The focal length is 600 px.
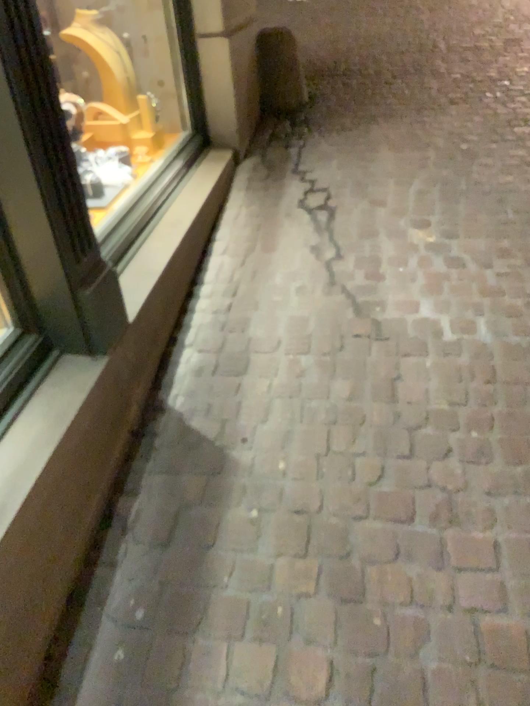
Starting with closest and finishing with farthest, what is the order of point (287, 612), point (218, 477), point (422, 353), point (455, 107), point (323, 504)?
point (287, 612)
point (323, 504)
point (218, 477)
point (422, 353)
point (455, 107)

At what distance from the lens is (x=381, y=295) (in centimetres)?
216

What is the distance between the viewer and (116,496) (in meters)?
1.55

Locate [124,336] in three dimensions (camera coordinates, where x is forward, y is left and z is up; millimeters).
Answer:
(1657, 388, 25)

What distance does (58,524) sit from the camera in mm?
1306

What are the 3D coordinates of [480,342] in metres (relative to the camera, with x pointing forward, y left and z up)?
(1.90, -0.69, 0.01)

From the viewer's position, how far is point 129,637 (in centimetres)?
125

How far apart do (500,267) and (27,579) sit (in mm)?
1866

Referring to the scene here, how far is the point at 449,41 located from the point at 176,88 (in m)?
2.85

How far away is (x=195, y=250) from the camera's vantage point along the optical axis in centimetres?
246

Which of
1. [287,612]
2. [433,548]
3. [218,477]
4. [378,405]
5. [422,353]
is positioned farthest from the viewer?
[422,353]

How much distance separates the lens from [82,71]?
10.0 ft

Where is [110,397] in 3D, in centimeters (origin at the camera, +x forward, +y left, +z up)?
(158, 41, -14)

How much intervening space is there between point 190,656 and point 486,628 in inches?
23.7

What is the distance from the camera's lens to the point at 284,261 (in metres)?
2.39

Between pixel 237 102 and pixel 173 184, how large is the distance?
0.72m

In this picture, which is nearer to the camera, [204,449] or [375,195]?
[204,449]

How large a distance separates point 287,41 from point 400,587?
3351mm

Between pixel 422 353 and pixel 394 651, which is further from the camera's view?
pixel 422 353

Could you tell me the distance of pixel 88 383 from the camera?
1492 millimetres

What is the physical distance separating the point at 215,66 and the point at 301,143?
646mm

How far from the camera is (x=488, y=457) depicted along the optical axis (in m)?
1.54
